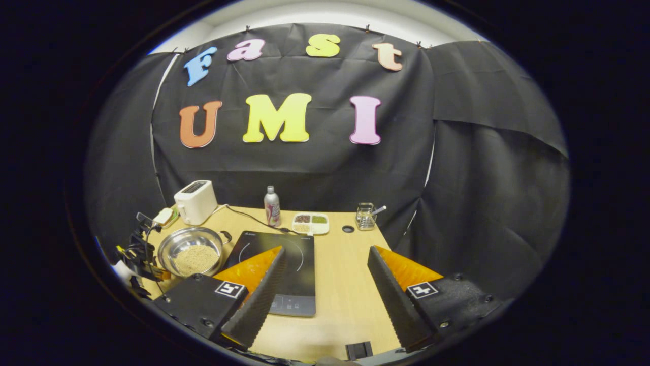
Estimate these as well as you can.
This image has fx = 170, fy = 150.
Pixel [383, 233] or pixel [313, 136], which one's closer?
pixel [313, 136]
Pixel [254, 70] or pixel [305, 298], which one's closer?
pixel [305, 298]
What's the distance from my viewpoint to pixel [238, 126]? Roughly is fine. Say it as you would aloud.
seventy-three centimetres
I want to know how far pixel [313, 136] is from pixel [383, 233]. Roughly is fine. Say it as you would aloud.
eighty centimetres
